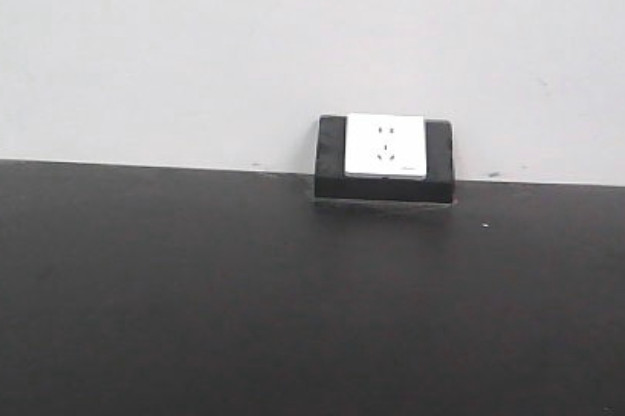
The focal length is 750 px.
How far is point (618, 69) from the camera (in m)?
0.807
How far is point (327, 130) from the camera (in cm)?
80.6
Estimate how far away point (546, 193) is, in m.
0.823
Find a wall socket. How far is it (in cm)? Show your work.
Position in the image: (385, 143)
Edge pixels: (346, 144), (426, 147)
Size in the image = √((426 − 346)² + (147 − 144)²) = 80 px
Real size ≈ 8.3 cm
Depth = focal length × real size ÷ size in the image = 750 × 8.3 ÷ 80 = 77.8 cm
